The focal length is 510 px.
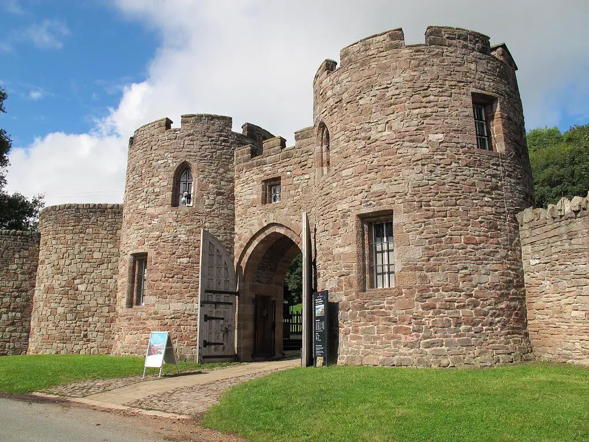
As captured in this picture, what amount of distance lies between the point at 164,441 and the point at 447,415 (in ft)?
12.1

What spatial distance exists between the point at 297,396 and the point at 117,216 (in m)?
13.3

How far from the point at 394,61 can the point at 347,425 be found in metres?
8.69

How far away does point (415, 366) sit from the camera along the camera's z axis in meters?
10.5

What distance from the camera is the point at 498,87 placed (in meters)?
12.4

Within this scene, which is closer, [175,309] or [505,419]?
[505,419]

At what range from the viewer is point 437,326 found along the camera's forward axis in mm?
10617

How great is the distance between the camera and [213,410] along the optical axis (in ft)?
27.4

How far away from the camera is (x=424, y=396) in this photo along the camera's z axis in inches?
296

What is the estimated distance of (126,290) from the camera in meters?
17.2

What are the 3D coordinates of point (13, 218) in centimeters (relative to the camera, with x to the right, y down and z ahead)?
(-1598, -11, 2909)

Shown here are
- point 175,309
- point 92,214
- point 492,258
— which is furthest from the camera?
point 92,214

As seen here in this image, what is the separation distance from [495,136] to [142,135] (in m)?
12.0

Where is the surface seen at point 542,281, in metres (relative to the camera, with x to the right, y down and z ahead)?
(5.29, 1.30, 10.92)

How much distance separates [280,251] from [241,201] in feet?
7.33

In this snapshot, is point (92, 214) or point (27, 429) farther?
point (92, 214)

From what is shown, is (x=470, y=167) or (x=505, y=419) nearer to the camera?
(x=505, y=419)

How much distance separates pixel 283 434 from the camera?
672cm

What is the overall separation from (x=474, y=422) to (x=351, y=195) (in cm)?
674

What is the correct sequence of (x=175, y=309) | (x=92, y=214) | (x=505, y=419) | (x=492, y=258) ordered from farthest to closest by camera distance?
(x=92, y=214), (x=175, y=309), (x=492, y=258), (x=505, y=419)

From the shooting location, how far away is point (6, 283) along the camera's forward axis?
63.6 ft

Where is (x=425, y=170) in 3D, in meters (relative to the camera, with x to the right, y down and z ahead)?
(2.92, -1.14, 11.43)

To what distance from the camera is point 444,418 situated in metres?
6.51
